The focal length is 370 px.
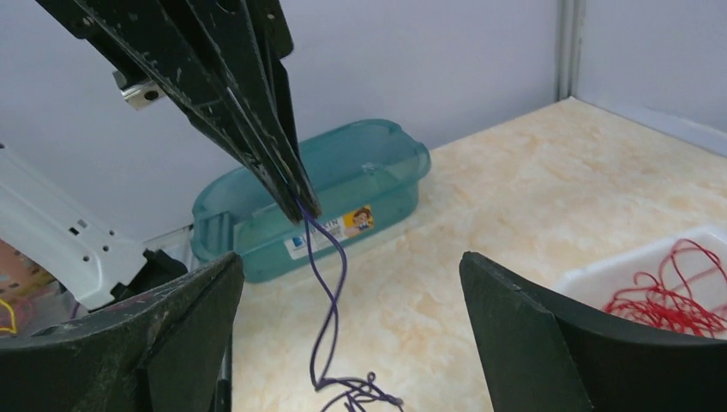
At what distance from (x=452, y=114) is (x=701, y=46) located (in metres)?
0.373

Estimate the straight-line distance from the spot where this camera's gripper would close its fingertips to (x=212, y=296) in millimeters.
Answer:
55

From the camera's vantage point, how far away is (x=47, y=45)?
50.5 centimetres

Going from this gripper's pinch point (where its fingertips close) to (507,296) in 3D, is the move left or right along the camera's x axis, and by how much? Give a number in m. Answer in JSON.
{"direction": "right", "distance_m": 0.044}

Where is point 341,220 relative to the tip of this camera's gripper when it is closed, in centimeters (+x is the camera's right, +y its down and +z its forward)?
(-2.6, -0.5, 35.1)

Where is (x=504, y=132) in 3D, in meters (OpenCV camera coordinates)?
(0.262, -0.141, 0.688)

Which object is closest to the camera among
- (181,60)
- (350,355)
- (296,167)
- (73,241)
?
(181,60)

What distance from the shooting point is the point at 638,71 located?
0.614 meters

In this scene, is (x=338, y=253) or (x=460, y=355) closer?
(x=460, y=355)

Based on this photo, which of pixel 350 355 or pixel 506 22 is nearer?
pixel 350 355

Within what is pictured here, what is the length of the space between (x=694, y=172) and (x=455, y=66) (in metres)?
0.399

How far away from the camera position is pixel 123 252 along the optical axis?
361mm

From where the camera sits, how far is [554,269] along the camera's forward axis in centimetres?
43.0

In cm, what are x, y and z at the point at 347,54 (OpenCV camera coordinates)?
(-2.7, -25.9, 62.3)

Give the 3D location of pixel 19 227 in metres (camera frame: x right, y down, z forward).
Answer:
(-0.289, 0.015, 0.308)

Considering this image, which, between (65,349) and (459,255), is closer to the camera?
(65,349)

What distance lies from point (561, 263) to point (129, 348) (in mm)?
456

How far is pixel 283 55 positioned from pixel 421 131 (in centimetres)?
58.5

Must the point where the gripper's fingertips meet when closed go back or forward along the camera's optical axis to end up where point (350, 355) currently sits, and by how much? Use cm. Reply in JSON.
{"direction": "forward", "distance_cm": 26.1}

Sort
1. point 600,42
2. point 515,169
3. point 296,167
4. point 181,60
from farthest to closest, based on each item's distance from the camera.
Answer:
point 600,42 > point 515,169 > point 296,167 > point 181,60

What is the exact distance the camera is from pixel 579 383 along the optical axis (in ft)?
0.231

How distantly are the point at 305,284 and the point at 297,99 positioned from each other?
12.63 inches

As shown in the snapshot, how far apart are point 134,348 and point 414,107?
684mm

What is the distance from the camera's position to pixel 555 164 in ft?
1.895

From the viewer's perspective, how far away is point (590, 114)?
0.666 metres

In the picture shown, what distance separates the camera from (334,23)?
59.3cm

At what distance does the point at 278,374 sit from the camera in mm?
415
